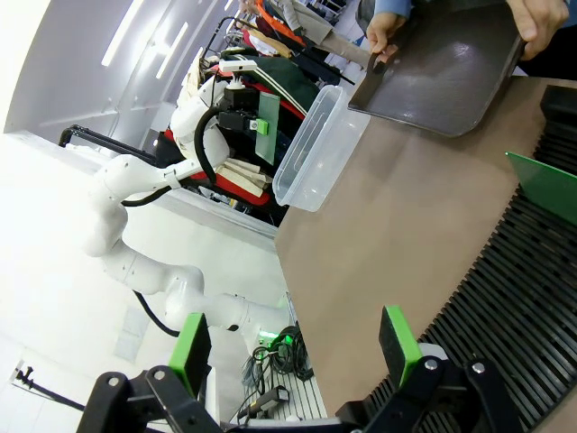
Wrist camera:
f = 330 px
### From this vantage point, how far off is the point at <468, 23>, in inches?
16.0 inches.

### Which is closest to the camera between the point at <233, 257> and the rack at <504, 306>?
The rack at <504, 306>.

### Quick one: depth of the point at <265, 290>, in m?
2.127 meters.

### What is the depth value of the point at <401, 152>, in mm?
581 millimeters.

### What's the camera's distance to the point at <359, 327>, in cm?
49.6 centimeters.

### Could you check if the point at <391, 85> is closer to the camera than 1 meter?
Yes.

